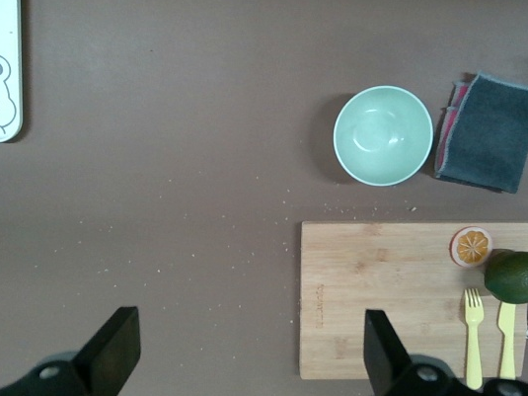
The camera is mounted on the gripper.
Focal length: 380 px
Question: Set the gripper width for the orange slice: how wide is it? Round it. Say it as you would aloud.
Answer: Six centimetres.

